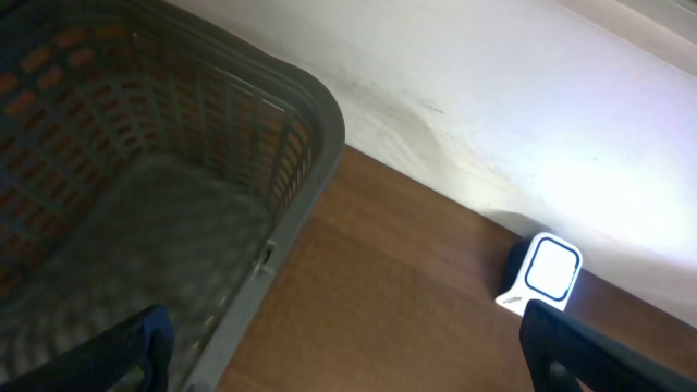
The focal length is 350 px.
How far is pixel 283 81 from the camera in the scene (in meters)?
0.325

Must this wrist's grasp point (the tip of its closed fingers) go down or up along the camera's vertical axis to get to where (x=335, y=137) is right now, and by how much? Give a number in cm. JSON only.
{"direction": "up", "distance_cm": 8.6}

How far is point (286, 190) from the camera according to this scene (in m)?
0.437

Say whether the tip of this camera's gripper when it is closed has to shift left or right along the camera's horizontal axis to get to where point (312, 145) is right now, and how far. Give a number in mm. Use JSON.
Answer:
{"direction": "left", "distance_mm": 34}

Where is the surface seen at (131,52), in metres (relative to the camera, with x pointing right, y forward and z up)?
(-0.230, 0.368, 0.153)

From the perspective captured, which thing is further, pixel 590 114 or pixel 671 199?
pixel 671 199

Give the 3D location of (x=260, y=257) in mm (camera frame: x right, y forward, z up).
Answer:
(-65, 259, -43)

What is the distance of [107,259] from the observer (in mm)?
455

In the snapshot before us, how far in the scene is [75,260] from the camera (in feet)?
1.462

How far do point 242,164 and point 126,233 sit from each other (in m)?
0.181

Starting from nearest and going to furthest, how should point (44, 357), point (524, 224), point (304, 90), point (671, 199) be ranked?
point (304, 90), point (44, 357), point (671, 199), point (524, 224)

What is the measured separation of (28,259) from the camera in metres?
0.407

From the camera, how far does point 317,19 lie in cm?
45.6

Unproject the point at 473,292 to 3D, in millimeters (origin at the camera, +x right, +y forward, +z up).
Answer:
(205, 587, -156)

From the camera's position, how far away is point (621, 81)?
0.361 metres

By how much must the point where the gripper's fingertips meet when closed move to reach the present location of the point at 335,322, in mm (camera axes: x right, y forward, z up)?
(-19, 423, -148)

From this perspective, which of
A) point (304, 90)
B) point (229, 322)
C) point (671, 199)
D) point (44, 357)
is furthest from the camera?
point (671, 199)

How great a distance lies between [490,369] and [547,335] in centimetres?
54.2

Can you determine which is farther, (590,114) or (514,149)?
(514,149)

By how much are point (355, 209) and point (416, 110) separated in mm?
190

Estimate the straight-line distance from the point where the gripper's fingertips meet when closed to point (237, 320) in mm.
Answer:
171

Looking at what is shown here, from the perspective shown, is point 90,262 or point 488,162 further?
point 488,162

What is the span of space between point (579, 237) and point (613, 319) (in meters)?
0.178

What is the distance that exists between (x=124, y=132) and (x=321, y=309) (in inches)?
14.30

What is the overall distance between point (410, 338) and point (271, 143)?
1.159 ft

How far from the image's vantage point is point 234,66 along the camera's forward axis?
1.081 feet

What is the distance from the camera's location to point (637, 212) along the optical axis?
0.497 meters
